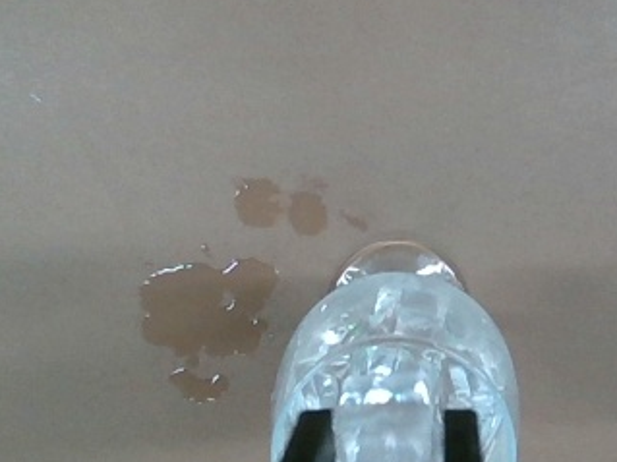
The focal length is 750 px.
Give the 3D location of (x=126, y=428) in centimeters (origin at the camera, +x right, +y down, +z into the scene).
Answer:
(-9.1, 10.1, 41.2)

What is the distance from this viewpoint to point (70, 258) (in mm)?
406

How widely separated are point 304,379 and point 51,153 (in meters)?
0.262

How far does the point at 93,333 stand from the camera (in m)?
0.409

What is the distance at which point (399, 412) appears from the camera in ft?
0.569

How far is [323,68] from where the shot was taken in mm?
378

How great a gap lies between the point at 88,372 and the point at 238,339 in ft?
0.259

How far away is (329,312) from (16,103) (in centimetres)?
27.2

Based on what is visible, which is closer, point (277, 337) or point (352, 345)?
point (352, 345)

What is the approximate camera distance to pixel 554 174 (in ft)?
1.208

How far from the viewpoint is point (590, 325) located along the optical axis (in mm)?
374

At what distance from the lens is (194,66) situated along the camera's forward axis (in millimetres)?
387

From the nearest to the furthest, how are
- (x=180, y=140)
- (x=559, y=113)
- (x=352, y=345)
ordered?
(x=352, y=345) → (x=559, y=113) → (x=180, y=140)

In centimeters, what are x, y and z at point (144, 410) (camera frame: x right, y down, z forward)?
(-8.2, 9.2, 41.0)

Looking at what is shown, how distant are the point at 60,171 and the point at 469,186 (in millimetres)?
207

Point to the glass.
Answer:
(480,372)

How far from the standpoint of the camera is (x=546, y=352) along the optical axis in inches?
14.90
